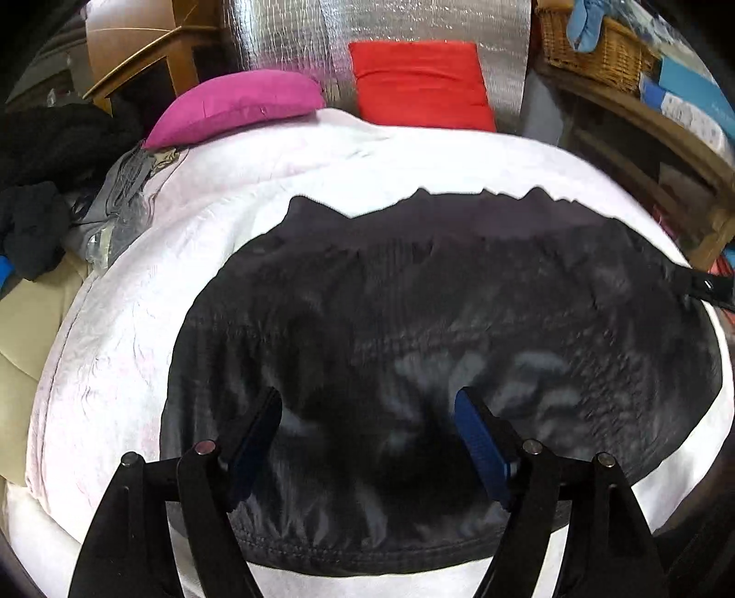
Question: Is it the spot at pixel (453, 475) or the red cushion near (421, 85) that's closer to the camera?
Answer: spot at pixel (453, 475)

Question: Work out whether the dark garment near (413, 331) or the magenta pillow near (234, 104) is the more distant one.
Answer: magenta pillow

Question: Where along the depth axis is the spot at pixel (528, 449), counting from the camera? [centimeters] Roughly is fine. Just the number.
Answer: 7

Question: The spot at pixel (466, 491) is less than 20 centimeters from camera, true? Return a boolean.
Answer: true

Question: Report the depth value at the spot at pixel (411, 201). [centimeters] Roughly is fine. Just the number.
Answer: 31

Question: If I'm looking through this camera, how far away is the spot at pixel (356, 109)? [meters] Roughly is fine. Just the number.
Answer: 0.78

